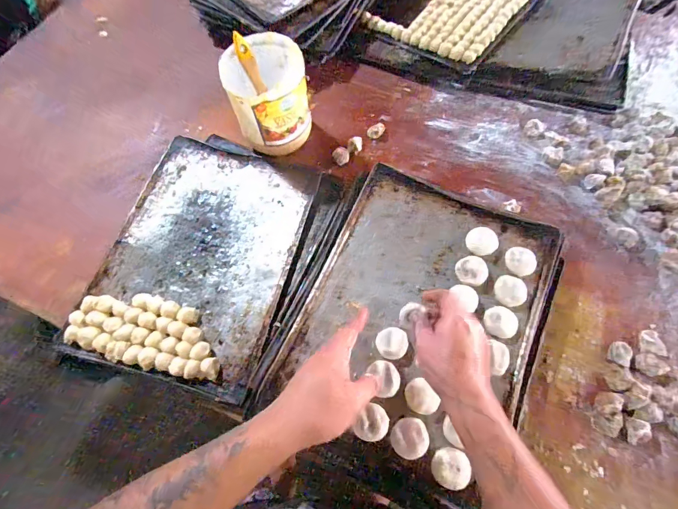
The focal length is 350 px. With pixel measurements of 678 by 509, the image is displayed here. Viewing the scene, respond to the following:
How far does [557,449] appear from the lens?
0.49m

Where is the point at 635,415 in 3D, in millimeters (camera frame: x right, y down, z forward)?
(427, 231, 506)

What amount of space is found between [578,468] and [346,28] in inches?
37.33

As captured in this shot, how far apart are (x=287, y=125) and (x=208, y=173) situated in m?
0.19

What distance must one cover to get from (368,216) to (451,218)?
0.14 m

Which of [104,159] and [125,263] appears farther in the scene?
[104,159]

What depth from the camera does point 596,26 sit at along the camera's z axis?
755 mm

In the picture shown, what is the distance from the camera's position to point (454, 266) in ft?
1.83

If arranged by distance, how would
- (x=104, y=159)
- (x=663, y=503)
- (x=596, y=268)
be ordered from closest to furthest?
(x=663, y=503) < (x=596, y=268) < (x=104, y=159)

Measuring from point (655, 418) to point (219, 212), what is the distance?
78.1 centimetres

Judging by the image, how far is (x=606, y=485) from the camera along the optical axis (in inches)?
18.40

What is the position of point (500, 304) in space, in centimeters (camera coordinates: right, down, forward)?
(24.9, 7.7, 54.1)

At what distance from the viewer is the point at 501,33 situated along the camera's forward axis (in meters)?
0.80

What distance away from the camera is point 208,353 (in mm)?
558

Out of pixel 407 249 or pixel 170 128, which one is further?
pixel 170 128

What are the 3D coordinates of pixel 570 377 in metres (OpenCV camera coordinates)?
(0.355, 0.188, 0.538)

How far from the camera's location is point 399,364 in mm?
504

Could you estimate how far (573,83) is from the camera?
29.08 inches

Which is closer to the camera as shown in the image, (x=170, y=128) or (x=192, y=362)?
(x=192, y=362)

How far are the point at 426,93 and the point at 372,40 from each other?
0.652ft

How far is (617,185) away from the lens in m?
0.65

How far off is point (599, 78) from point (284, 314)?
78.8cm

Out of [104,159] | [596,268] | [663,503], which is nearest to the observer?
[663,503]
